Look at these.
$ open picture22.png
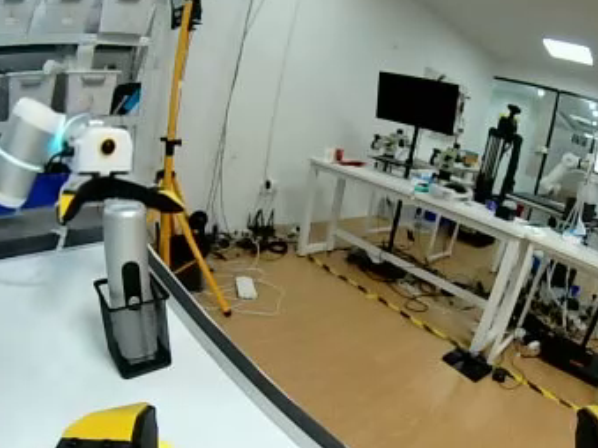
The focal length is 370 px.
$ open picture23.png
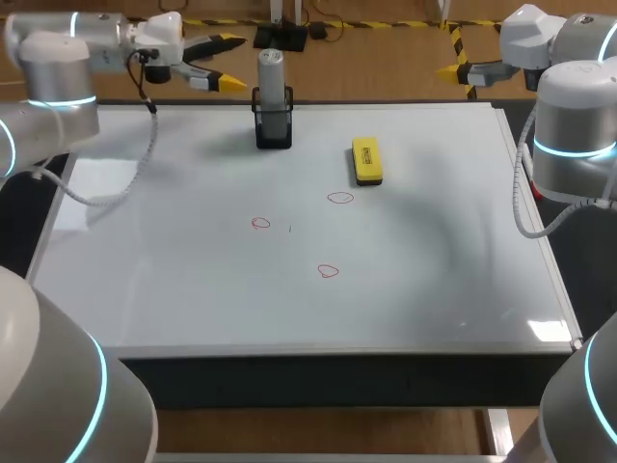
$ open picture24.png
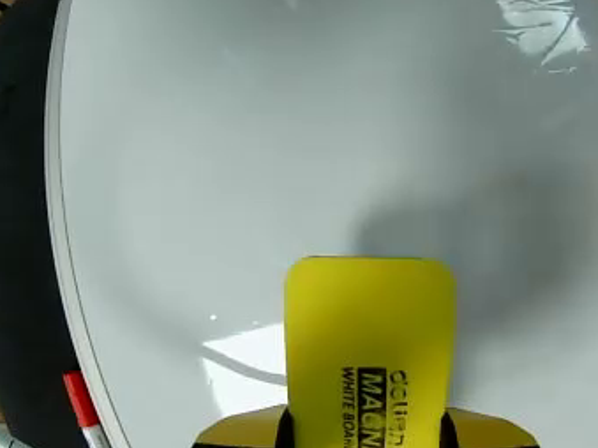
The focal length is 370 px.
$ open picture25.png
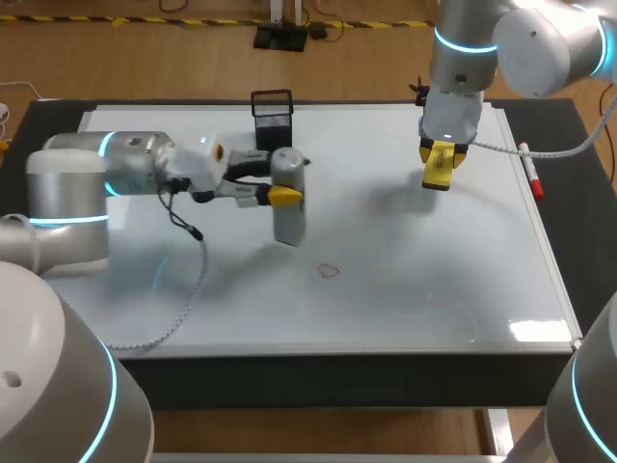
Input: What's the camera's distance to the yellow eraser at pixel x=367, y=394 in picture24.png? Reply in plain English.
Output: It's 0.09 meters away.
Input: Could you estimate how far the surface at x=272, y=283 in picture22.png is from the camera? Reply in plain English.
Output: Depth: 2.34 meters.
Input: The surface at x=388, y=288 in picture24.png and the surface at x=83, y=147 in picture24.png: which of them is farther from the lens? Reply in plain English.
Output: The surface at x=83, y=147 in picture24.png lies farther out.
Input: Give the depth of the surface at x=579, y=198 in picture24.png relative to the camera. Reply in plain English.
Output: Maybe 0.15 meters.
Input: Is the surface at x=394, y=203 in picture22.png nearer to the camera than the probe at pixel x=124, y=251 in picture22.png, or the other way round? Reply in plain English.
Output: It's the probe at pixel x=124, y=251 in picture22.png.
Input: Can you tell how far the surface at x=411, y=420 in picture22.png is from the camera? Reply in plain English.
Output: About 1.31 meters from the camera.
